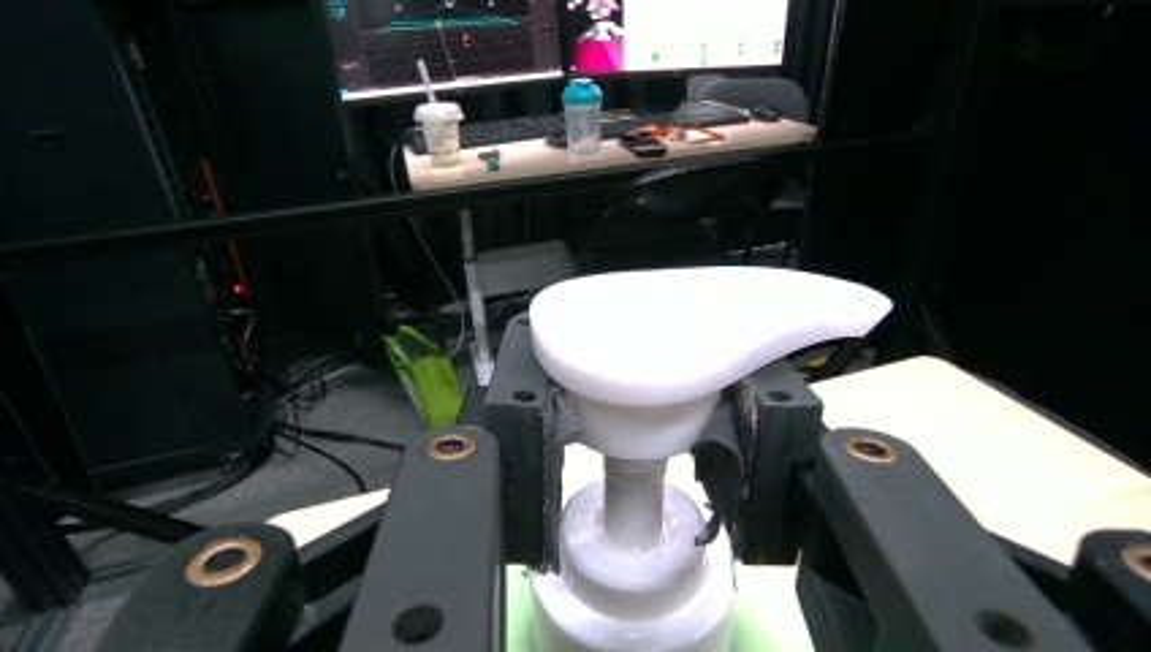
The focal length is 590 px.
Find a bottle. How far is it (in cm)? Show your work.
Position in the image: (582, 93)
Endpoints: (582, 80), (582, 156)
Size in the image = 156 - 80 = 76 px
Physical size ≈ 16.2 cm
Distance = focal length · physical size / size in the image = 590 · 16.2 / 76 = 125.8 cm
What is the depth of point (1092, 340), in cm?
118.4
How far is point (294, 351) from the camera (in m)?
2.00
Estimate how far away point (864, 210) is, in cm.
142.1
